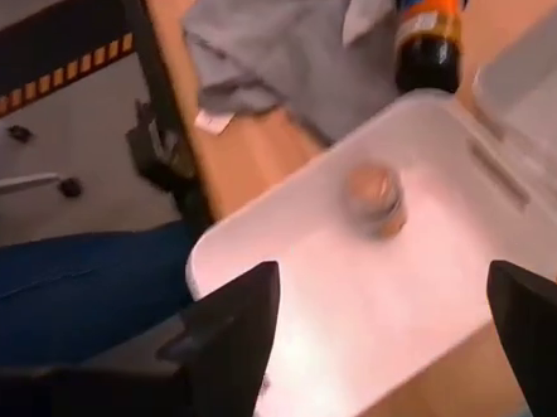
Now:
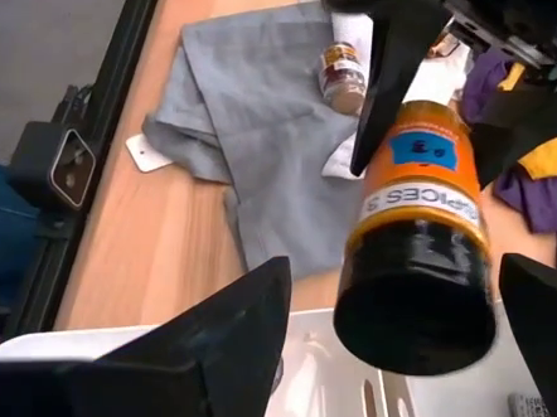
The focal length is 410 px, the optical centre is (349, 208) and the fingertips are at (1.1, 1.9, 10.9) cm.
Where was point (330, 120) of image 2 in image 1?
[325, 2]
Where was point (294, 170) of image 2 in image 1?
[320, 54]
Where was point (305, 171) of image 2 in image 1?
[330, 50]
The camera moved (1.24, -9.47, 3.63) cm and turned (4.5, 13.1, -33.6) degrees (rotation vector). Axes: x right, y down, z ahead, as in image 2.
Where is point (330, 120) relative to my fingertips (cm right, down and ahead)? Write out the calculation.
Match in image 1: (325, 2)
Lens distortion: small
Corrected for the turn = (325, 2) rotated by (-4.5, -13.1, 33.6) degrees = (344, 32)
Disparity in y = 32 - 120 = -88 px
Pixels from centre = 32 - 208 = -176 px
Depth = (focal length · move down - pixels from centre · move ahead) / disparity = (410 · (-9.47) - (-176) · 3.63) / (-88) = (-3882.7 - (-638.88)) / (-88) = -3243.82 / (-88) = 36.9 cm
Right of the camera = (x - centre x) · depth / focal length = (330 - 349) · 36.9 / 410 = -1.7 cm
Down from the camera = (y - centre y) · depth / focal length = (120 - 208) · 36.9 / 410 = -7.9 cm
Offset = (right, down, depth) - fingertips = (-1.7, -7.9, 36.9) - (1.1, 1.9, 10.9) = (-2.8, -9.8, 26.0) cm
Is that point where the fingertips would close? no
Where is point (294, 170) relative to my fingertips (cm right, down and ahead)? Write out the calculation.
Match in image 1: (320, 54)
Lens distortion: small
Corrected for the turn = (320, 54) rotated by (-4.5, -13.1, 33.6) degrees = (312, 69)
Disparity in y = 69 - 170 = -101 px
Pixels from centre = 69 - 208 = -139 px
Depth = (focal length · move down - pixels from centre · move ahead) / disparity = (410 · (-9.47) - (-139) · 3.63) / (-101) = (-3882.7 - (-504.57)) / (-101) = -3378.13 / (-101) = 33.4 cm
Right of the camera = (x - centre x) · depth / focal length = (294 - 349) · 33.4 / 410 = -4.5 cm
Down from the camera = (y - centre y) · depth / focal length = (170 - 208) · 33.4 / 410 = -3.1 cm
Offset = (right, down, depth) - fingertips = (-4.5, -3.1, 33.4) - (1.1, 1.9, 10.9) = (-5.6, -5.0, 22.5) cm
Is that point where the fingertips would close? no
